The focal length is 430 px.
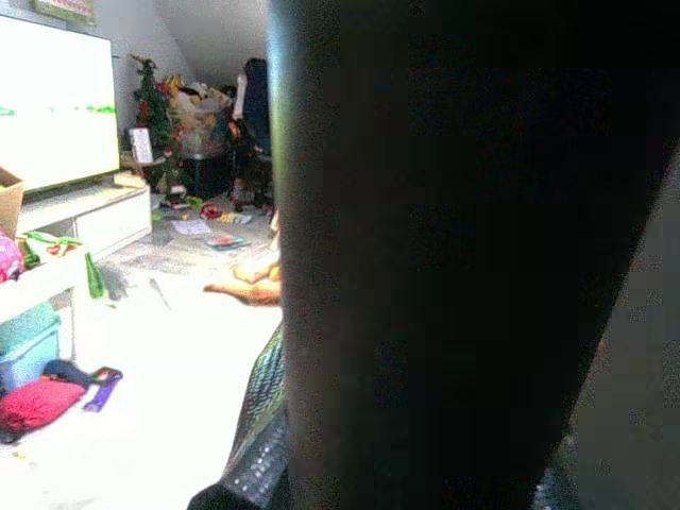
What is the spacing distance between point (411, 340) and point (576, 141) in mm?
33

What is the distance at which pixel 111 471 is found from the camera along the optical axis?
0.99m

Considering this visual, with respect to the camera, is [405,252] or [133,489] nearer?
[405,252]

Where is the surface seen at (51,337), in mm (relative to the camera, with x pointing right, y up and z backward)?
(-804, -238, -1216)

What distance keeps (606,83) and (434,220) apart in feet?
0.09

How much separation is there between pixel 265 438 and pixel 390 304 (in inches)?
1.23

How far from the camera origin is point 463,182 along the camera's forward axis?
6.2 cm

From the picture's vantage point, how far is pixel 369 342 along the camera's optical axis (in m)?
0.06

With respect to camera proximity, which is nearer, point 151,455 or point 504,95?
point 504,95

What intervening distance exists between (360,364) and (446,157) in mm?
32

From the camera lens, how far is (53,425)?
109.4cm

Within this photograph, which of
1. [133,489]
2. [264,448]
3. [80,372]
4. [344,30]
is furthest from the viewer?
[80,372]

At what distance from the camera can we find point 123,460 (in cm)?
102.0

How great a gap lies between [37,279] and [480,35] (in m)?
1.23

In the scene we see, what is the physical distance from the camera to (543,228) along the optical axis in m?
0.06

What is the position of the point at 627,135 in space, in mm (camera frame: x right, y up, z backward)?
(34, 14, -50)

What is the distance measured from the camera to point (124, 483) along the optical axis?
965 mm

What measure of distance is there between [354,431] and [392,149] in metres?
0.04

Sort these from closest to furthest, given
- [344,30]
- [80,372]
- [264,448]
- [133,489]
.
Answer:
[344,30]
[264,448]
[133,489]
[80,372]

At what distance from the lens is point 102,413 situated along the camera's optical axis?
1.14 m

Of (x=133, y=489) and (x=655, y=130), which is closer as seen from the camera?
(x=655, y=130)

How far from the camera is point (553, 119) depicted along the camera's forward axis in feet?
0.17

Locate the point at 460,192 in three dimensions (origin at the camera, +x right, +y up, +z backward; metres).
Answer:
(0.018, 0.009, -0.063)
